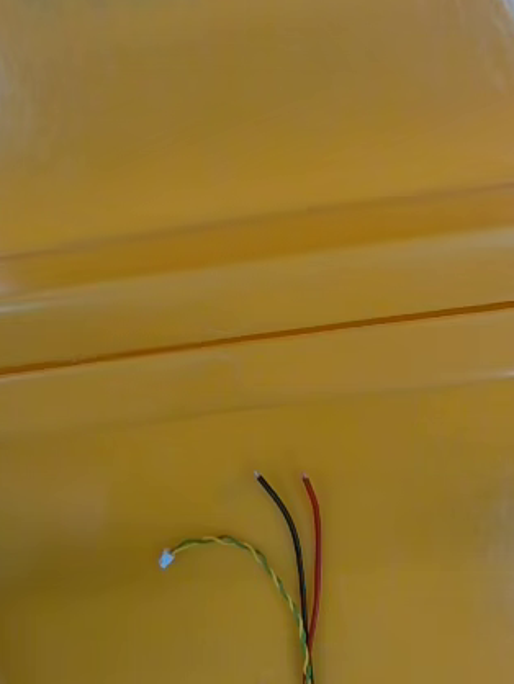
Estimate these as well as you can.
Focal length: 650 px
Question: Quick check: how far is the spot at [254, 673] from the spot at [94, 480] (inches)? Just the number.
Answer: 4

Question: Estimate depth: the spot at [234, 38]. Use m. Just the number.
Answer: 0.18

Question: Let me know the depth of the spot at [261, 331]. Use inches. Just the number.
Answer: 5

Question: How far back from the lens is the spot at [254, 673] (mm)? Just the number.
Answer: 227

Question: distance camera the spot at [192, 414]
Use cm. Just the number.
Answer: 14

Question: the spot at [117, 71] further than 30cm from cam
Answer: No.

